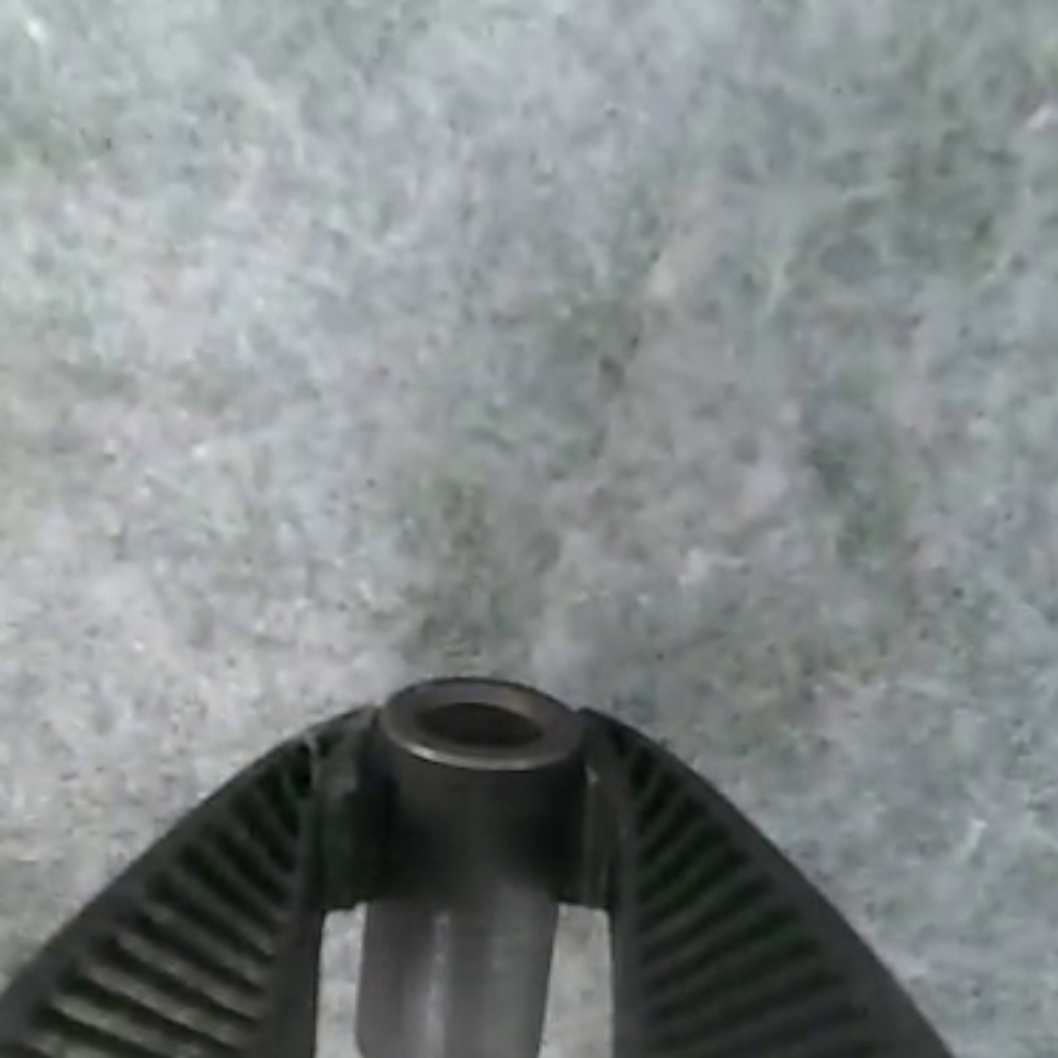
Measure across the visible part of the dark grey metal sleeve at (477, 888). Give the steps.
Actual size ≈ 1.7 cm
Opposite edges: (378, 886), (559, 890)
Size in the image = √((559 - 378)² + (890 - 886)²) = 181 px
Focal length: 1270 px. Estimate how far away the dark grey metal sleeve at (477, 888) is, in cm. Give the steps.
Distance from the camera = focal length · actual size / size in the image = 1270 · 1.7 / 181 = 11.9 cm
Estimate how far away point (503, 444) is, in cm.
13.0
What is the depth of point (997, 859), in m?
0.140
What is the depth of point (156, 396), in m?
0.129
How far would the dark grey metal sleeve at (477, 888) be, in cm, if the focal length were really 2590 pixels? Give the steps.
Distance from the camera = focal length · actual size / size in the image = 2590 · 1.7 / 181 = 24.3 cm
